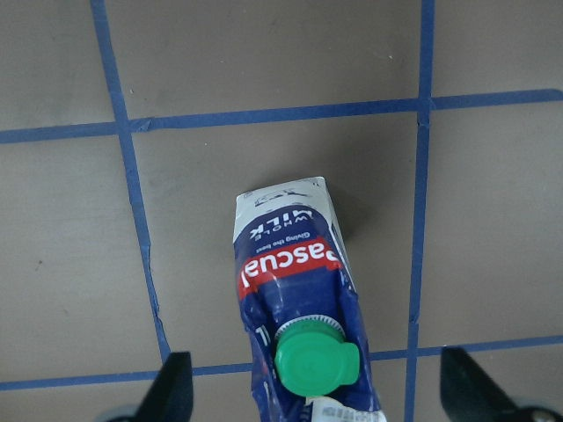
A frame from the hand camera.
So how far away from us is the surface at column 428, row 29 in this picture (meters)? around 0.304 meters
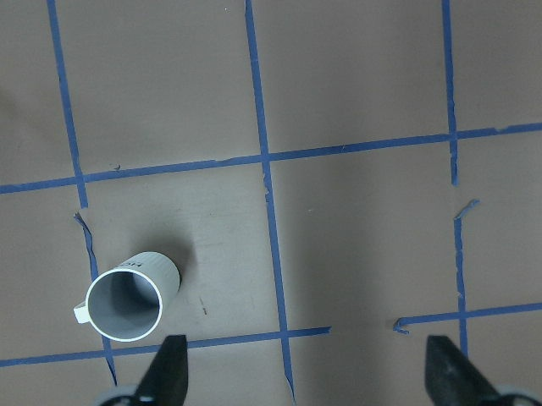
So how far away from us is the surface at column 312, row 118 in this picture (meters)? around 0.497 meters
